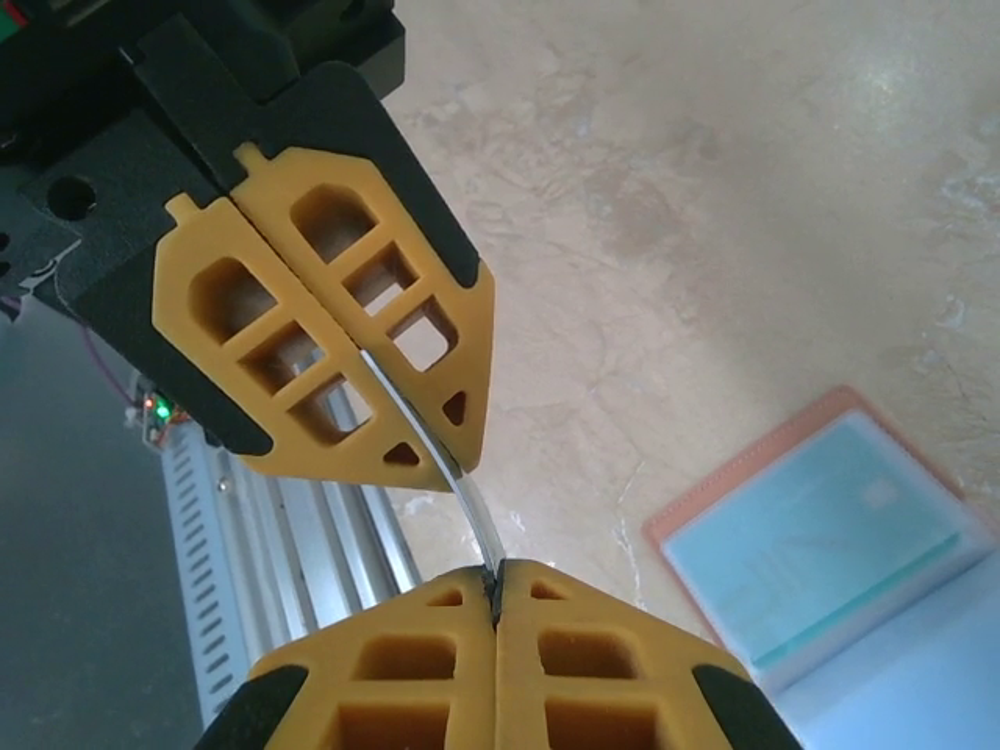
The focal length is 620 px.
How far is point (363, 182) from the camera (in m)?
0.09
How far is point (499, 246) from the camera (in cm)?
37.0
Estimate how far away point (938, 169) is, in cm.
26.7
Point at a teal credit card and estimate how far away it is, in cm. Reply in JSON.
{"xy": [846, 530], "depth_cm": 22.6}
